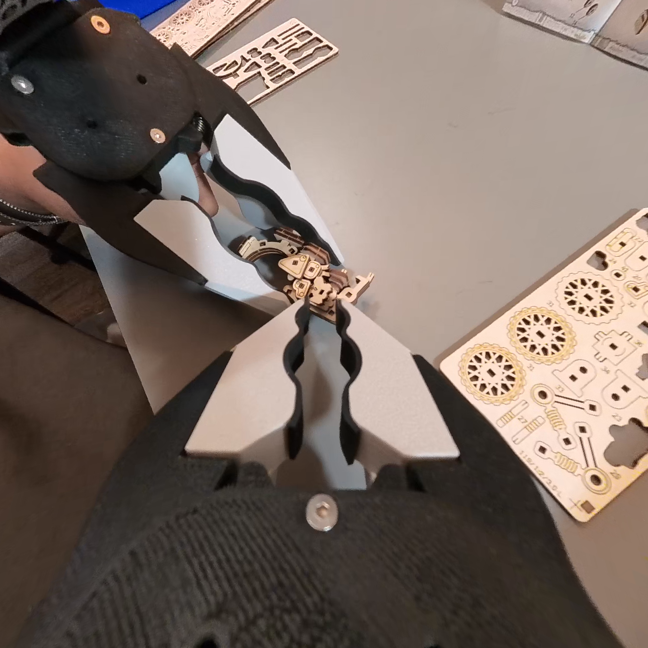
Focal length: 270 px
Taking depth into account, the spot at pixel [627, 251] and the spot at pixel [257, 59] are 363 millimeters apart.
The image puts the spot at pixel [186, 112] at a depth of 126 millimeters.
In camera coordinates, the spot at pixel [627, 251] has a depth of 161 millimeters.
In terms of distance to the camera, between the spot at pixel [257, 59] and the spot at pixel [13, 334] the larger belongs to the spot at pixel [257, 59].
